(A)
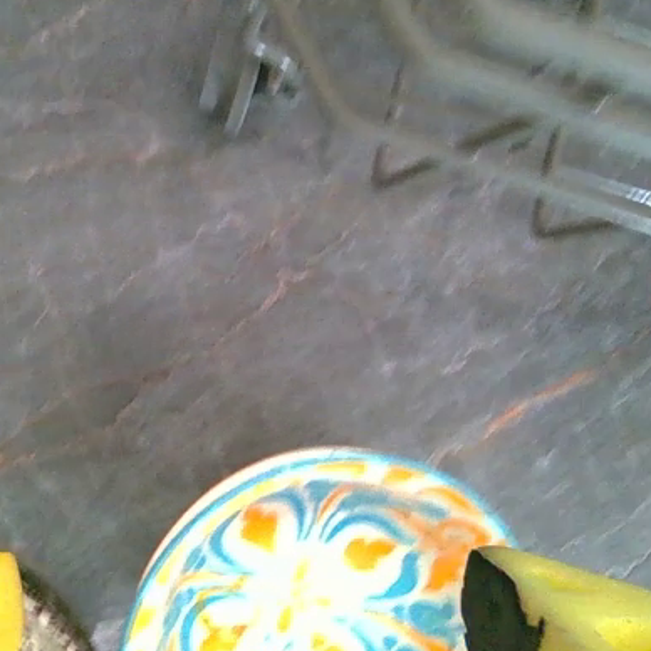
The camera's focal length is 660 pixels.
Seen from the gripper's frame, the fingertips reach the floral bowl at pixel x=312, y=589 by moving 1.0 inches right, 4.1 inches down and 3.9 inches forward.
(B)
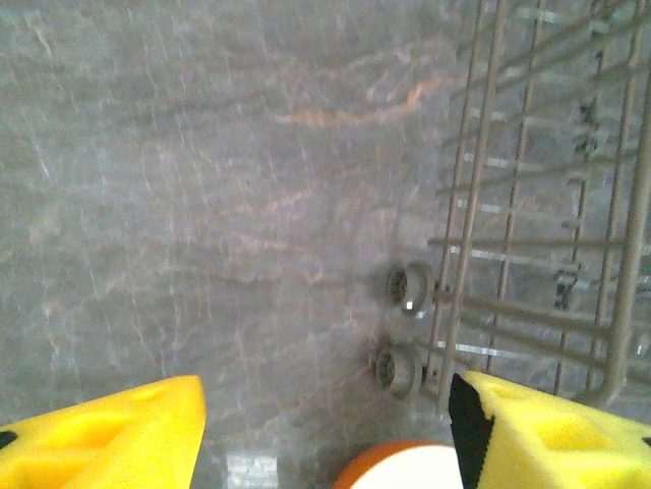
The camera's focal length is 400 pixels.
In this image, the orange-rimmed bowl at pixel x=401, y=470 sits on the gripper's right.
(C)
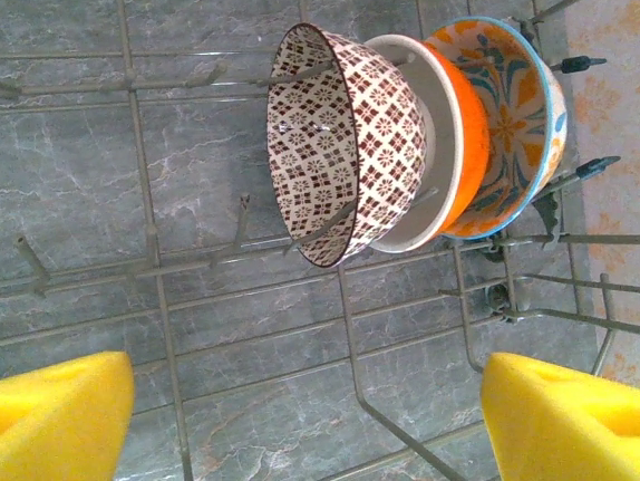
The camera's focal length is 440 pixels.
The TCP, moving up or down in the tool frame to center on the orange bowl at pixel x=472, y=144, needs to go 0.5 inches up.
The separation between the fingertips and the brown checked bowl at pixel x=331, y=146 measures 7.5 inches.
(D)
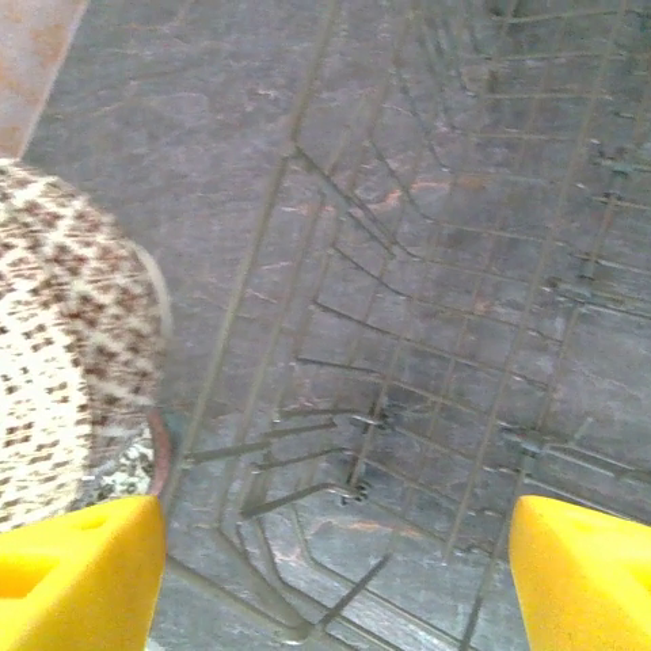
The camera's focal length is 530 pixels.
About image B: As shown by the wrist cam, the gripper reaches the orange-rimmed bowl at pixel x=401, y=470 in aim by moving down.
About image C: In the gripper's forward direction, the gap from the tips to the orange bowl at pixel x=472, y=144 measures 4.8 inches.
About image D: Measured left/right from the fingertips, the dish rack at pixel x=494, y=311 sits 4.5 inches right.
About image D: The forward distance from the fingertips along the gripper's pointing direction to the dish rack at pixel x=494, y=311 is 11.2 inches.
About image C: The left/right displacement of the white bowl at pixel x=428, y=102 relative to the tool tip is 2.3 inches right.
